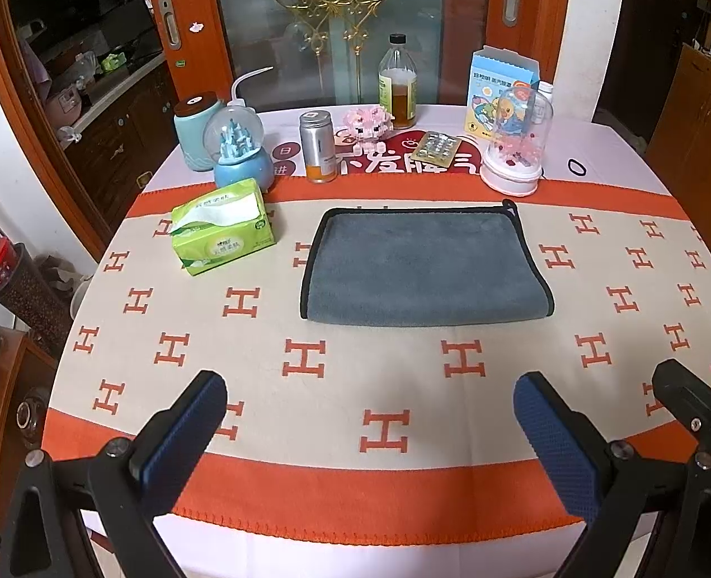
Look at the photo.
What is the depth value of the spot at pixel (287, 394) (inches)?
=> approximately 13.6 inches
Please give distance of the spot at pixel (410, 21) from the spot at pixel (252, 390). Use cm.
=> approximately 78.4 centimetres
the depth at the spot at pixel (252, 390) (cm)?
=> approximately 35.1 centimetres
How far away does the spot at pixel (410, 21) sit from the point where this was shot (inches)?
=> approximately 23.4 inches
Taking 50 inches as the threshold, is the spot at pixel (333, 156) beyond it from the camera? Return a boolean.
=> false
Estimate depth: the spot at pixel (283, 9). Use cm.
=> approximately 56.9 centimetres
